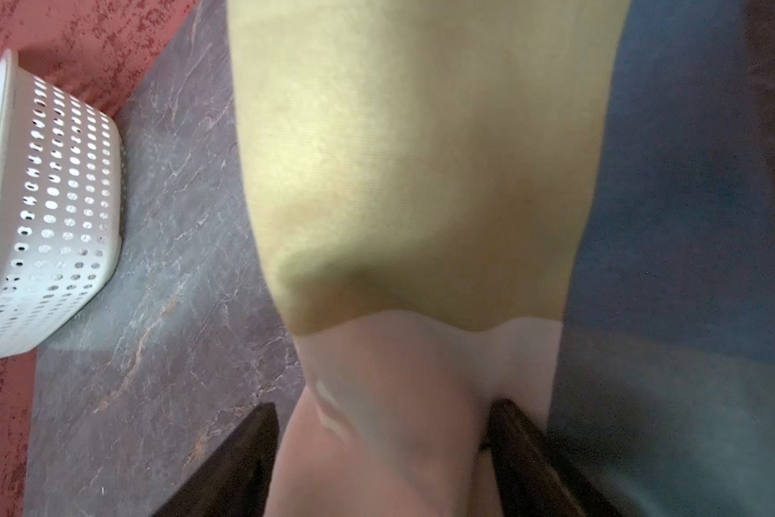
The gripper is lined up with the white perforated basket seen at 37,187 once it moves 11.1 inches left and 0.6 inches up.
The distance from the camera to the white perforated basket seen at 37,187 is 9.6 inches.
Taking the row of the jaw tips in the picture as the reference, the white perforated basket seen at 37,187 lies above it.
